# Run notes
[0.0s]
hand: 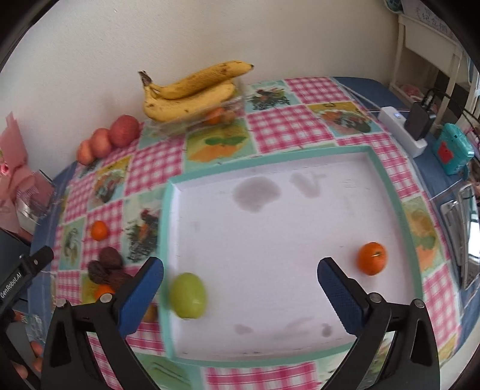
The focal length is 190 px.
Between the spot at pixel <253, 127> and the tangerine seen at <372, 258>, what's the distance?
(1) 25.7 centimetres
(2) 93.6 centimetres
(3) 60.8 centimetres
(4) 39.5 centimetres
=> (1) 25.7 centimetres
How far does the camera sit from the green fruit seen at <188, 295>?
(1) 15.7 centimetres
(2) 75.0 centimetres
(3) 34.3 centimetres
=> (1) 15.7 centimetres
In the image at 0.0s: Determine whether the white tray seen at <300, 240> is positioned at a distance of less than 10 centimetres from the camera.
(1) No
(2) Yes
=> (1) No
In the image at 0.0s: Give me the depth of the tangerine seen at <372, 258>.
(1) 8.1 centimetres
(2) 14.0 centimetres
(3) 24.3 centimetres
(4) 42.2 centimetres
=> (2) 14.0 centimetres
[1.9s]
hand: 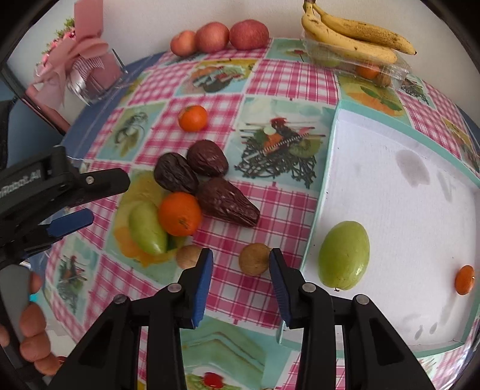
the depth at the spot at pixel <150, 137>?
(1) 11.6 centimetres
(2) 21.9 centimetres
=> (2) 21.9 centimetres
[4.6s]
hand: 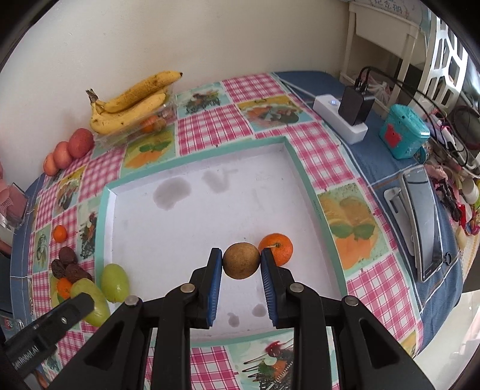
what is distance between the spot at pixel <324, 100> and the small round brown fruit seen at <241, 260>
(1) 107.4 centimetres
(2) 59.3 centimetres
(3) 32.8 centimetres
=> (3) 32.8 centimetres
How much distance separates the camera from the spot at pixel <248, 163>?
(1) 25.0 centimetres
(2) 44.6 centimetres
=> (1) 25.0 centimetres
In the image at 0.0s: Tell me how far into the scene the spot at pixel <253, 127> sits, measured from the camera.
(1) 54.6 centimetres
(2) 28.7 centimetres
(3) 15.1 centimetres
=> (2) 28.7 centimetres
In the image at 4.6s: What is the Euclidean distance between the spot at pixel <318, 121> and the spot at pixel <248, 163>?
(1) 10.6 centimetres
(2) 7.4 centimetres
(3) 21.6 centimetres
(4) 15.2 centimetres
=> (4) 15.2 centimetres
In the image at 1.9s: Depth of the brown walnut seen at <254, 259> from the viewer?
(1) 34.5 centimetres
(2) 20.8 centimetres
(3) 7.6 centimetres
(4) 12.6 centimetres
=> (4) 12.6 centimetres
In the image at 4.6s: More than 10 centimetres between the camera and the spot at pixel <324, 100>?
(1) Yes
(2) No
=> (1) Yes
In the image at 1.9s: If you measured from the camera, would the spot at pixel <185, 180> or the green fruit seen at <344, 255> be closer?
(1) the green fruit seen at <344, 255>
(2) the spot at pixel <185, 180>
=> (1) the green fruit seen at <344, 255>
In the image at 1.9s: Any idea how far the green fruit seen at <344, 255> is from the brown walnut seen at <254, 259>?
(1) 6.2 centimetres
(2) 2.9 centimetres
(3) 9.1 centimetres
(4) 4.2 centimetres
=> (1) 6.2 centimetres
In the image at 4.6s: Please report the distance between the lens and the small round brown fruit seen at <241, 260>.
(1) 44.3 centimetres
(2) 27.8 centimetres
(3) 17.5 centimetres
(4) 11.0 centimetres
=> (4) 11.0 centimetres
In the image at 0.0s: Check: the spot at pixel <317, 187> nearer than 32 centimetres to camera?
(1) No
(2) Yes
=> (2) Yes
